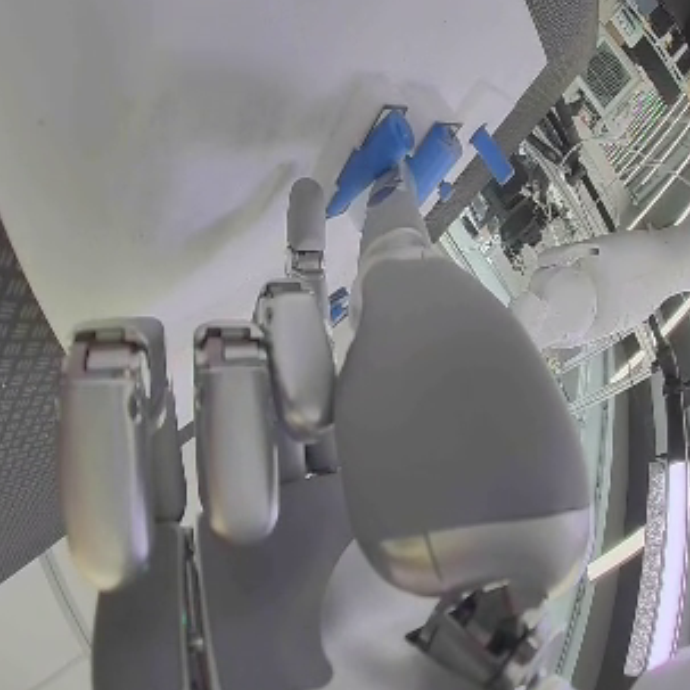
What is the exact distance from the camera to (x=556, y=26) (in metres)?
0.164

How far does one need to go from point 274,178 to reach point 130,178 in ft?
0.181

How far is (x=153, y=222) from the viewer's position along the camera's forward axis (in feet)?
0.264

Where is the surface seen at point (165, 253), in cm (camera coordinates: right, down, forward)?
(-6.4, -2.4, 9.5)

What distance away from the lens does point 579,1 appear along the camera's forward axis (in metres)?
0.150

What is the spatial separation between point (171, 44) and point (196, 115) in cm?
1.9

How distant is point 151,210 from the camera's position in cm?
7.7

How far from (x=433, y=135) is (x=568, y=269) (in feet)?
1.002

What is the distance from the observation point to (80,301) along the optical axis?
80mm

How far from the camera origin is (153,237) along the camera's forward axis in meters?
0.086

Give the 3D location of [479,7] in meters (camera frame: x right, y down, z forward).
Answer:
(0.061, -0.119, 0.094)

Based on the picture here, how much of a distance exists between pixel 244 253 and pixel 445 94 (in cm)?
12.7

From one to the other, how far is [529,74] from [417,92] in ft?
0.632

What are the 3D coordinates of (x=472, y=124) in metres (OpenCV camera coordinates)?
(0.102, -0.139, 0.203)

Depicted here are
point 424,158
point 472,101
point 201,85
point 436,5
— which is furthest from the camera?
point 472,101

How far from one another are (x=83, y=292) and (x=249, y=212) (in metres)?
0.066

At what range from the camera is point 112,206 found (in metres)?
0.065

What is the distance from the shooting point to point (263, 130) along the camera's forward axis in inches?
3.29

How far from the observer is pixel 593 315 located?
30.2cm

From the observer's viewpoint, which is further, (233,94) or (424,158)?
(424,158)

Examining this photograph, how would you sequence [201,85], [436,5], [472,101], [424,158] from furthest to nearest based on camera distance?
[472,101], [424,158], [436,5], [201,85]

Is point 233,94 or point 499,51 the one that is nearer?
point 233,94

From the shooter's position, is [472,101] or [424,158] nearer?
[424,158]
